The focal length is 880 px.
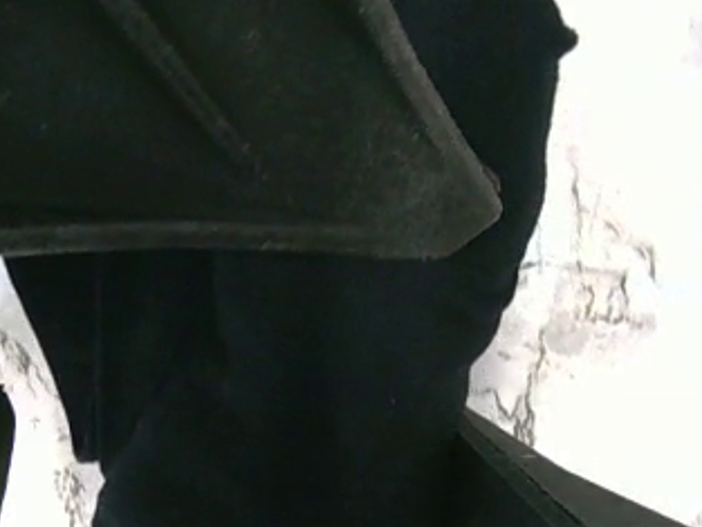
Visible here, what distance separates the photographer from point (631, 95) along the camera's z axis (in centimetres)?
16.1

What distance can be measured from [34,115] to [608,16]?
0.104 meters

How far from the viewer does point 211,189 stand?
109 mm

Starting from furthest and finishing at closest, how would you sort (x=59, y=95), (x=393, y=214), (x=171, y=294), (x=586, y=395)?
(x=586, y=395) > (x=171, y=294) > (x=393, y=214) > (x=59, y=95)

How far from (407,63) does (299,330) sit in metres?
0.044

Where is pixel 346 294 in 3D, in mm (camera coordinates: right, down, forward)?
(-1, 5, 132)

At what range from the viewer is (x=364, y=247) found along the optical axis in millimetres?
123

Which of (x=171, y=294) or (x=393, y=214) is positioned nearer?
(x=393, y=214)

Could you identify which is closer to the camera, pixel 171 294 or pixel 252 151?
pixel 252 151

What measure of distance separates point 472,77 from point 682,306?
6.4 centimetres

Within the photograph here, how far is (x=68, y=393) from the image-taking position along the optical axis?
17.2cm

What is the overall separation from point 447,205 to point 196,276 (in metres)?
0.049

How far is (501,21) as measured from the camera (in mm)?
139

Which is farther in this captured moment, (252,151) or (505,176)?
(505,176)

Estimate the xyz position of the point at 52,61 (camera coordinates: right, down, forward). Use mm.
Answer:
(-32, -21, 91)

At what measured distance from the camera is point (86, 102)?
3.76 inches

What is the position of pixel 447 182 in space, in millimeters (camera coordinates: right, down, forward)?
(13, -11, 124)

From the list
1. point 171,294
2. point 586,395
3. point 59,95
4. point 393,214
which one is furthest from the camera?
point 586,395

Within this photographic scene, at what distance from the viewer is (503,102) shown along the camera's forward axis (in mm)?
140

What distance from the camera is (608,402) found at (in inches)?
6.92

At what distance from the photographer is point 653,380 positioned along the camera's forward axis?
174mm

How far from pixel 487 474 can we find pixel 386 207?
0.038m

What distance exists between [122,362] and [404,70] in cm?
8.2
